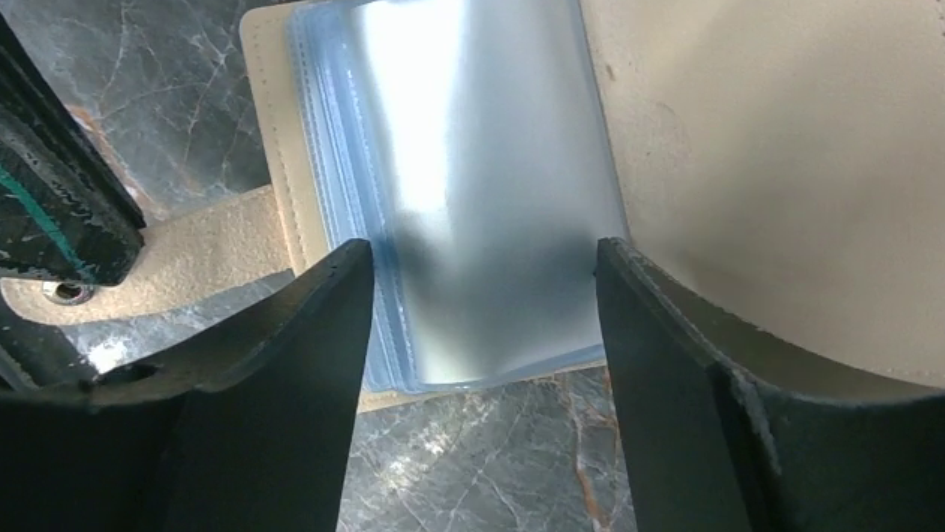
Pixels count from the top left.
The lateral shift required before the jaws line up with the tan cover at (778, 18) is 68mm to the right.
In the pointing direction, the distance still to close between the jaws and the tan cover at (778, 18) is 42mm.
